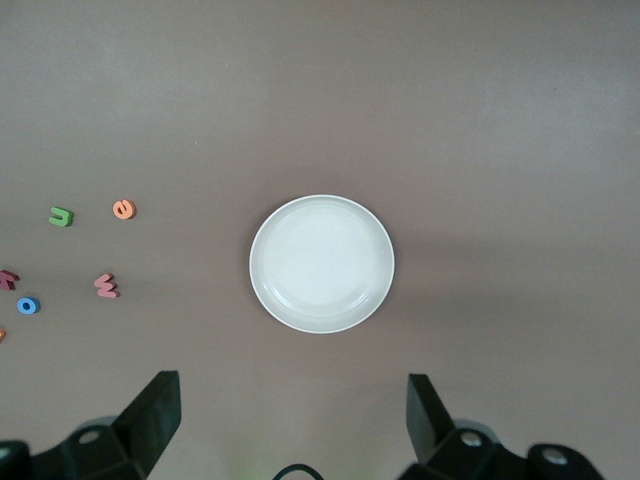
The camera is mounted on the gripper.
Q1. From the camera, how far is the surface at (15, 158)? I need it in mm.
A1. 507 mm

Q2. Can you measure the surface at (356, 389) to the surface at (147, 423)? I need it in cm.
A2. 52.2 cm

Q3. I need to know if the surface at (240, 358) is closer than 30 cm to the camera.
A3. No

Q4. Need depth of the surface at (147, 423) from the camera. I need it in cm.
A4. 12.2 cm

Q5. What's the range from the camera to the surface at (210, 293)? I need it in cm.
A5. 55.9 cm

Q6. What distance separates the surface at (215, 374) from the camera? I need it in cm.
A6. 59.0 cm

